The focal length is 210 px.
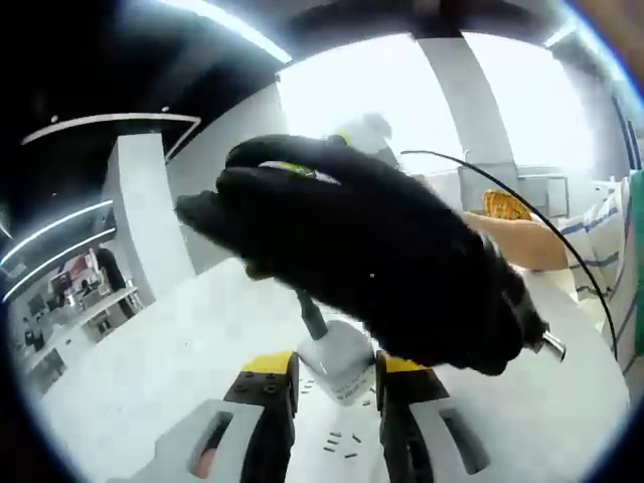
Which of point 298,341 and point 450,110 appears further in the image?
point 450,110

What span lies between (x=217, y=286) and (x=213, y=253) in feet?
9.256

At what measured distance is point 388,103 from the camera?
67.39 inches

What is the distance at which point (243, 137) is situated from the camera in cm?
226.8

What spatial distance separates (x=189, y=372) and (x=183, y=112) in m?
3.100

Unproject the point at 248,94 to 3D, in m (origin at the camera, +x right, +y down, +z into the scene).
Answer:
(-1.095, -2.099, 2.040)

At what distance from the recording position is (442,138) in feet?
5.512

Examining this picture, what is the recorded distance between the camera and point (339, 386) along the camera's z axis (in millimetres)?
102

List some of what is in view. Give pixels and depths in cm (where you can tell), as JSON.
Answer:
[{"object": "grey cable", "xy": [310, 314]}, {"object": "thin black cable", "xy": [573, 251]}, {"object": "white charger", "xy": [338, 364], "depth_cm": 10.0}]

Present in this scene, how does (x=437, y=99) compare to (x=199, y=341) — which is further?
(x=437, y=99)

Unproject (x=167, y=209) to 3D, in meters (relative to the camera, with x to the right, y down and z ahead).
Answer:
(-2.048, -0.558, 2.034)

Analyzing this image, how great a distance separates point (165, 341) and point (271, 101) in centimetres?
269.8

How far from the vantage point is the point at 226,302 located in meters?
0.461

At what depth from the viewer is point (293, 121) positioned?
209.0cm

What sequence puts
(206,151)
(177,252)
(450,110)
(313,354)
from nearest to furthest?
(313,354)
(450,110)
(177,252)
(206,151)

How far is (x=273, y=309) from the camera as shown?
373 mm

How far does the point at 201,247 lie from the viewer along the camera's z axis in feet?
9.916

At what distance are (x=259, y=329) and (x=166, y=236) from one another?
8.402ft
